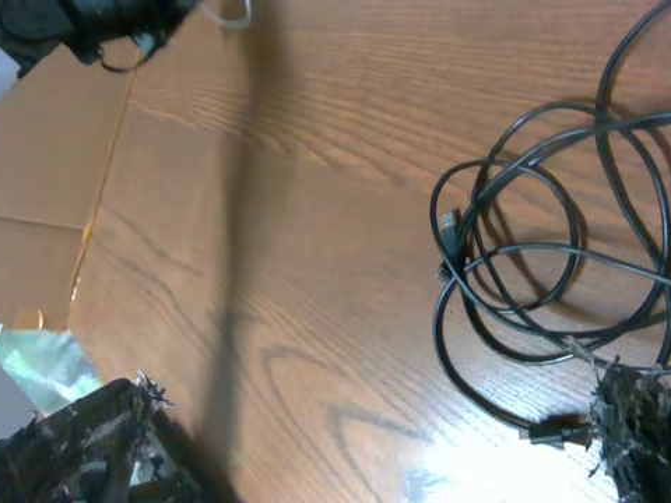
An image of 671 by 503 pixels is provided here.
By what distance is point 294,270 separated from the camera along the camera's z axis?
0.483 metres

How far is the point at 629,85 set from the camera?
28.3 centimetres

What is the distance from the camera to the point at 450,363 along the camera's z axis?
0.345 metres

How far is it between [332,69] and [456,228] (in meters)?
0.241

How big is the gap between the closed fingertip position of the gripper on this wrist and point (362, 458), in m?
0.331

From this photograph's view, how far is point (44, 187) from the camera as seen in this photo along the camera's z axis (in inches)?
32.97

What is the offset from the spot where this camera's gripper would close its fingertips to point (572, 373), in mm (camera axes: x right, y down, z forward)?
(149, 45, 191)

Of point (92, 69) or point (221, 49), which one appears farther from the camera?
point (92, 69)

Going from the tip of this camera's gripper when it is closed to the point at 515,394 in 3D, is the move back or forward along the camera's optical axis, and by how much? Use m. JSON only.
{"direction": "forward", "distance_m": 0.214}

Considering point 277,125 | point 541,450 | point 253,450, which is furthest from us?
point 277,125

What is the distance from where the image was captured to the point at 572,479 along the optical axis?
27.7cm

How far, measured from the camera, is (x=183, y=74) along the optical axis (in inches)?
28.52

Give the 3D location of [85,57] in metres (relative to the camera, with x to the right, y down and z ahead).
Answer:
(-0.259, -0.202, 0.480)

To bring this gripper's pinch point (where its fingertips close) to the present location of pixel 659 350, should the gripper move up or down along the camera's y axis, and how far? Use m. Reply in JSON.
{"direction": "down", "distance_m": 0.023}

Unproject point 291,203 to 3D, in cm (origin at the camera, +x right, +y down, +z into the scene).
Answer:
(-4.7, -5.3, 50.1)

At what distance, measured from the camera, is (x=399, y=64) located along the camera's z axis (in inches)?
16.53

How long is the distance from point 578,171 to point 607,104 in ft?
0.156

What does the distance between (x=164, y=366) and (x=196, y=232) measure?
0.194 meters

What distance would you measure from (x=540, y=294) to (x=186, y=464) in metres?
0.454

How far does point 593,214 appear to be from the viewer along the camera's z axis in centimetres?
28.9

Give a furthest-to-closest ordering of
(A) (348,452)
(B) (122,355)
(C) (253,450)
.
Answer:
(B) (122,355) > (C) (253,450) > (A) (348,452)

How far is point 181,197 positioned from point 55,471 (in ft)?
2.090

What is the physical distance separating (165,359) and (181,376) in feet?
0.162

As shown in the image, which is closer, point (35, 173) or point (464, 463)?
point (464, 463)

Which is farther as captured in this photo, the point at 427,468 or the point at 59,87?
the point at 59,87

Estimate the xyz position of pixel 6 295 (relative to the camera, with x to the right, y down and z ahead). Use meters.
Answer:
(-0.603, 0.081, 0.855)

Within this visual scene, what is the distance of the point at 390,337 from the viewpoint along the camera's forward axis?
387 millimetres
